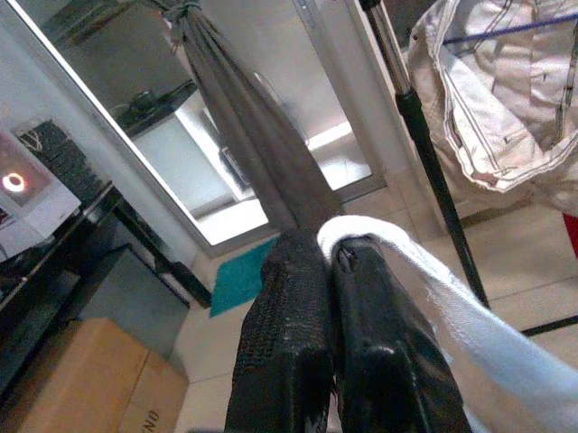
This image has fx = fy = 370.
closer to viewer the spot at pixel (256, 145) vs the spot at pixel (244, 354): spot at pixel (244, 354)
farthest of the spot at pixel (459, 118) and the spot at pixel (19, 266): spot at pixel (19, 266)
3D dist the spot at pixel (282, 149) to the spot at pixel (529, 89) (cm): 84.3
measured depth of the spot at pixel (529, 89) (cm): 51.2
